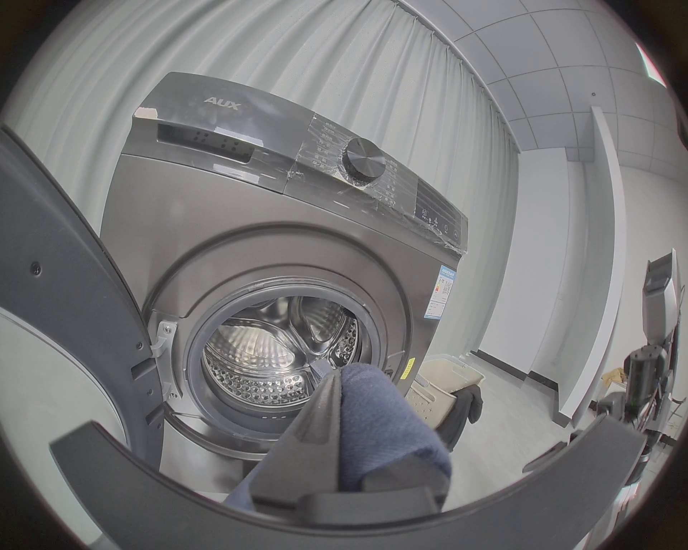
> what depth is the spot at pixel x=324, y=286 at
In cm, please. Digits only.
25.1
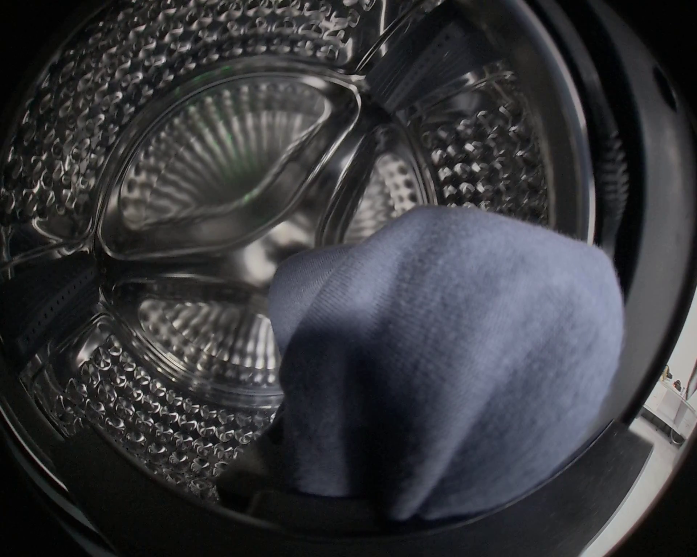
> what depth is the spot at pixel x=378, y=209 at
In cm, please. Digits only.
25.4
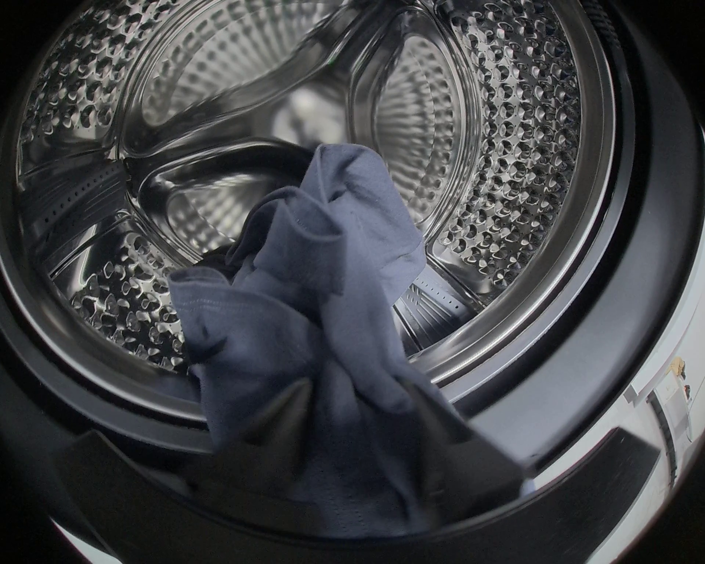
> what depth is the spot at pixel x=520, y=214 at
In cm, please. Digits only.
19.0
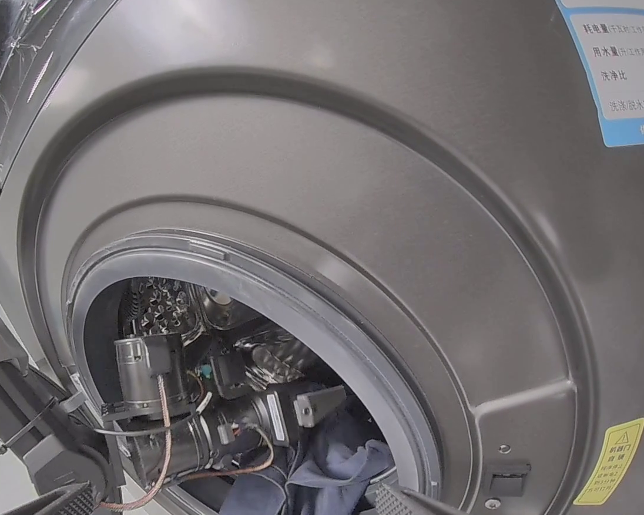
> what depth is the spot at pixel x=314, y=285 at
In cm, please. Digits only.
12.5
